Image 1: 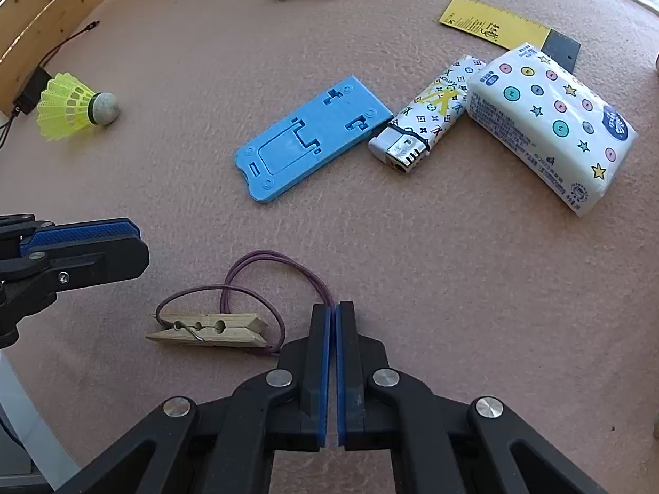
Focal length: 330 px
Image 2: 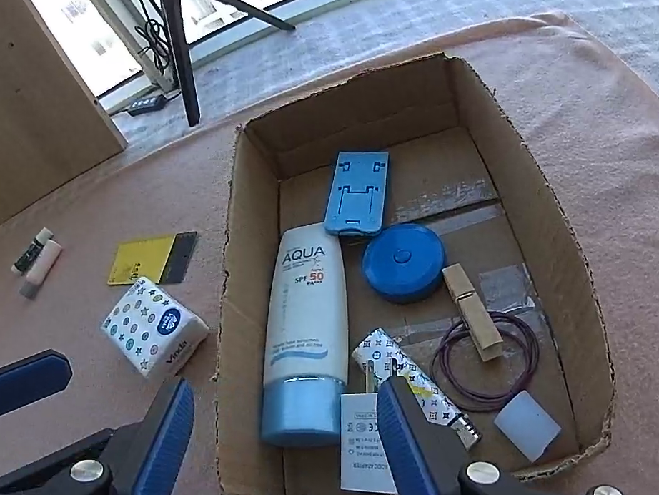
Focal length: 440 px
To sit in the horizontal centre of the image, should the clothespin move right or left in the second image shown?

left

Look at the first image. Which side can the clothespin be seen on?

left

